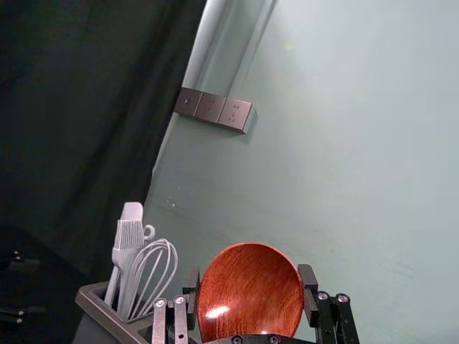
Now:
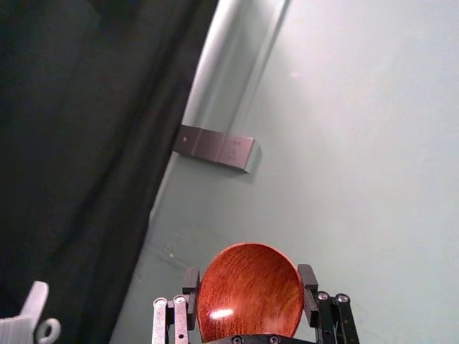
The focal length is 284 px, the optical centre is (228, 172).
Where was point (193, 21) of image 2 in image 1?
out of view
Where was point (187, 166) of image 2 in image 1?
[187, 126]
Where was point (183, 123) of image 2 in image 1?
[183, 86]
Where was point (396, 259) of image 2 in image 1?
[365, 205]
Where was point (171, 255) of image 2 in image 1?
[173, 205]
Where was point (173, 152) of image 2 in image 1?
[174, 112]
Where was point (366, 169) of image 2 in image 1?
[346, 133]
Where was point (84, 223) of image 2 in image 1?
[94, 177]
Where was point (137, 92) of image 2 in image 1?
[142, 54]
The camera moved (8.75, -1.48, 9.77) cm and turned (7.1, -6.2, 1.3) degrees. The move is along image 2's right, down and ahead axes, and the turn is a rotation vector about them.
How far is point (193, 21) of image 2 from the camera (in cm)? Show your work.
Same point in image 1: out of view, so can't triangulate
Depth by eye ≈ 86.3 cm
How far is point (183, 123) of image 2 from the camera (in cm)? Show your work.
Same point in image 1: (183, 86)
Lens distortion: small
With the camera's turn undone = (183, 86) rotated by (-7.1, 6.2, -1.3) degrees = (213, 125)
Shift in x = 213 - 183 = 30 px
Pixels from centre = 213 - 228 = -15 px
Depth = (focal length * move right - pixels from centre * move ahead) / shift = (284 * 8.75 - (-15) * 9.77) / 30 = (2485 - (-146.55)) / 30 = 2631.55 / 30 = 87.7 cm
